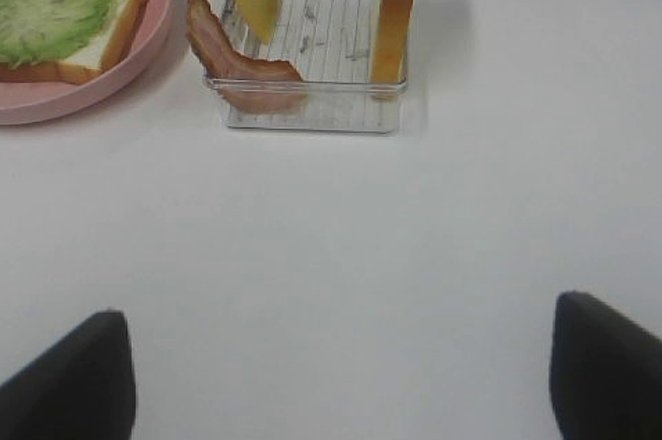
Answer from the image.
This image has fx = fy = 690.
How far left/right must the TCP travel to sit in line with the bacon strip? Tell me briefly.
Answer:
Best guess: 2.8 in to the left.
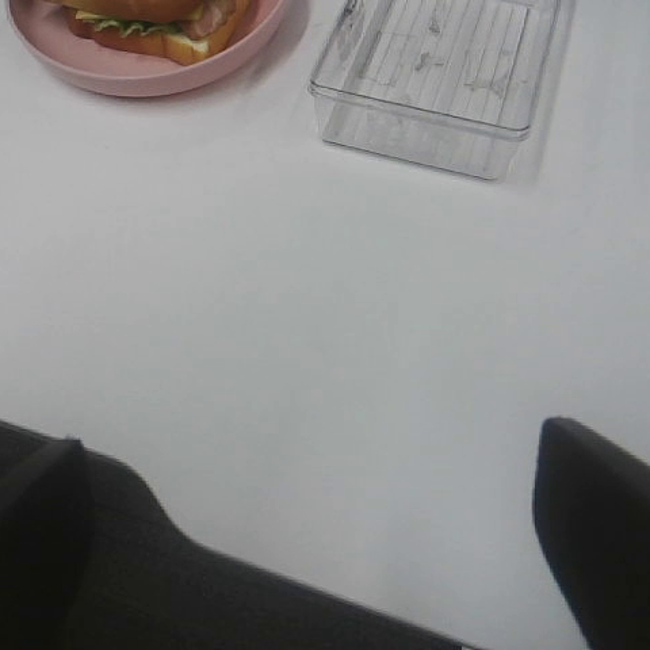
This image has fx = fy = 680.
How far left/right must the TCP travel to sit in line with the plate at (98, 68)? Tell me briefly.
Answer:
Best guess: 5.3 in to the left.
